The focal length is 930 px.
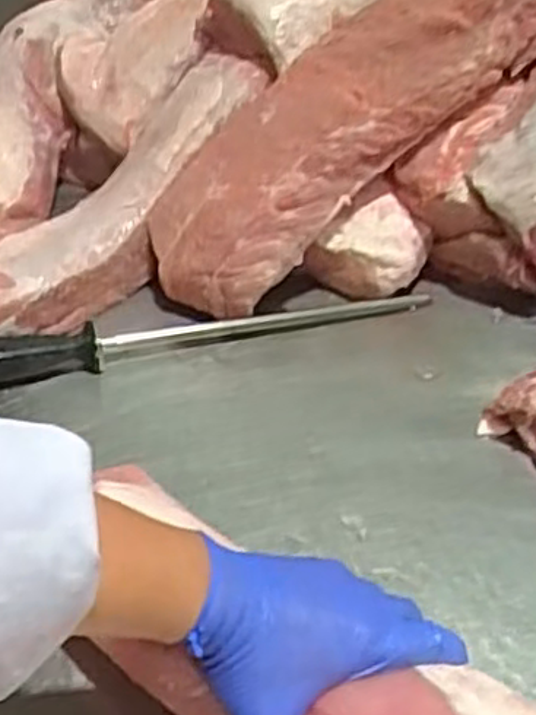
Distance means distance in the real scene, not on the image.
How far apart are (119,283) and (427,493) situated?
0.339m

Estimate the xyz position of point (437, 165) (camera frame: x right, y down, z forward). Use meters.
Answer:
(0.149, -0.169, 0.839)

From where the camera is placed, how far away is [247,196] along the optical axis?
81.6 centimetres

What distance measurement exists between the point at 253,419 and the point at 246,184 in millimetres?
214

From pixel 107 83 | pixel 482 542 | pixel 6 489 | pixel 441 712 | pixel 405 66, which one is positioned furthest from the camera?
pixel 107 83

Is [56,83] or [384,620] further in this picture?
[56,83]

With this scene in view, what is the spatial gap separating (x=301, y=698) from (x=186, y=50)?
69.7 centimetres

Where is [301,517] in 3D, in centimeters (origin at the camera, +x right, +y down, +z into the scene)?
(2.4, 11.5, 67.2)

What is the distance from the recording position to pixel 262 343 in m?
0.820

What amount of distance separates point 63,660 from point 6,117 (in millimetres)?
606

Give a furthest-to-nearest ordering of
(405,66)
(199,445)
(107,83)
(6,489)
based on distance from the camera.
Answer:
(107,83), (405,66), (199,445), (6,489)

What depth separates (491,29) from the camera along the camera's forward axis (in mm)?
841

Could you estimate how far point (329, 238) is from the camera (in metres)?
0.853

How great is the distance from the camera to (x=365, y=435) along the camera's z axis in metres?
0.731

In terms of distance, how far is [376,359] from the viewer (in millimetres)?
810

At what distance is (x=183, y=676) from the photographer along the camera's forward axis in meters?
0.501

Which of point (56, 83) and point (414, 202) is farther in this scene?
point (56, 83)

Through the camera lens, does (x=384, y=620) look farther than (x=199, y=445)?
No

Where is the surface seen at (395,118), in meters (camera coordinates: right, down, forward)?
(0.111, -0.209, 0.832)

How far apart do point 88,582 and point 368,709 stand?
0.177 meters

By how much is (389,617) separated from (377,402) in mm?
291

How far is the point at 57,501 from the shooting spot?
1.219 feet

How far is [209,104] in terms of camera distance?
914mm
